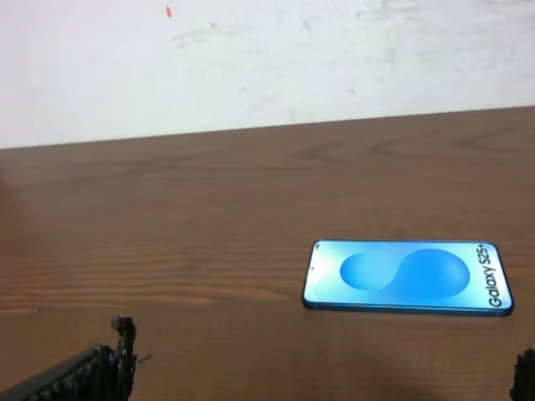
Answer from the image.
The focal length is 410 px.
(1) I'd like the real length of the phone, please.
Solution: Around 15.8 centimeters
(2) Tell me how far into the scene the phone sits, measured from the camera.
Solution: Around 32.9 centimeters
